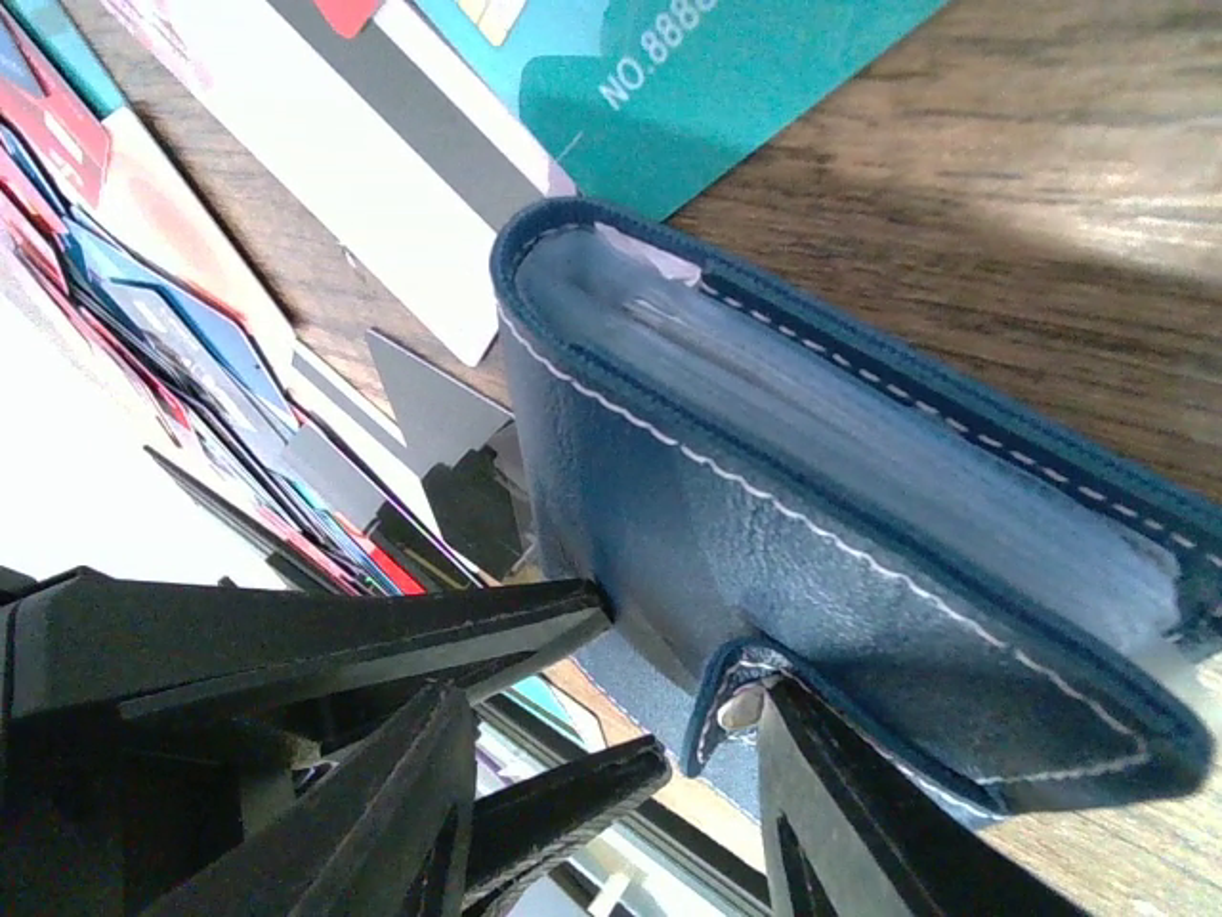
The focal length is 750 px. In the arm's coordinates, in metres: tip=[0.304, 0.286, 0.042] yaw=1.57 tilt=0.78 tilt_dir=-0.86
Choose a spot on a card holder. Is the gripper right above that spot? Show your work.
Card holder: pixel (791, 497)
Going straight down, the gripper lands at: (687, 637)
Offset right in the picture ≈ 0.008 m
Offset up in the picture ≈ 0.044 m
Picture right, in the arm's axes = (cos(yaw), sin(yaw)) = (cos(1.57), sin(1.57)) = (0.001, 1.000)
Picture up, in the arm's axes = (-sin(yaw), cos(yaw)) = (-1.000, 0.001)
Move = offset right · picture right + offset up · picture up = 0.008 · (0.001, 1.000) + 0.044 · (-1.000, 0.001) = (-0.044, 0.008) m
Target = tip + move = (0.304, 0.286) + (-0.044, 0.008) = (0.260, 0.294) m
Length of the move = √((-0.044)² + 0.008²) = 0.045 m
Lined up (within 0.02 m)? 0.045 ≥ 0.02, so no
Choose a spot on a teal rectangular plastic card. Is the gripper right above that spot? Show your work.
Teal rectangular plastic card: pixel (652, 96)
Going straight down, the gripper lands at: (687, 637)
Offset right in the picture ≈ -0.019 m
Offset up in the picture ≈ 0.064 m
Picture right, in the arm's axes = (cos(yaw), sin(yaw)) = (cos(1.57), sin(1.57)) = (0.001, 1.000)
Picture up, in the arm's axes = (-sin(yaw), cos(yaw)) = (-1.000, 0.001)
Move = offset right · picture right + offset up · picture up = -0.019 · (0.001, 1.000) + 0.064 · (-1.000, 0.001) = (-0.064, -0.019) m
Target = tip + move = (0.304, 0.286) + (-0.064, -0.019) = (0.240, 0.267) m
Length of the move = √((-0.064)² + (-0.019)²) = 0.067 m
Lined up (within 0.02 m)? 0.067 ≥ 0.02, so no
